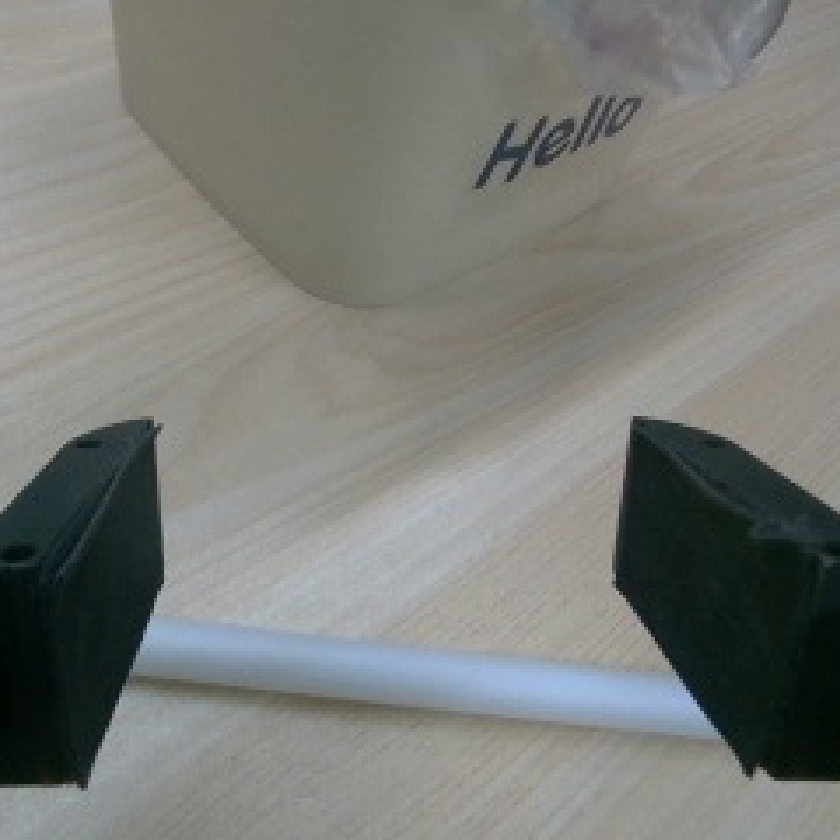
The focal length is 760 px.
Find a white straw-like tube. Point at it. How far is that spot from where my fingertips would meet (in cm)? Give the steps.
Where the fingertips would meet: pixel (400, 470), depth ≈ 11.4 cm
White straw-like tube: pixel (194, 652), depth ≈ 15.4 cm
Ahead = object depth − fingertip depth = 15.4 − 11.4 = 4.0 cm
Right of the fingertips ≈ -3.8 cm
Down from the fingertips ≈ 4.0 cm
Distance = √(ahead² + right² + down²) = √(4.0² + (-3.8)² + 4.0²) = 6.8 cm
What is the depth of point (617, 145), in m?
0.241
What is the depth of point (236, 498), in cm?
18.3
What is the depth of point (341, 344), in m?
0.218
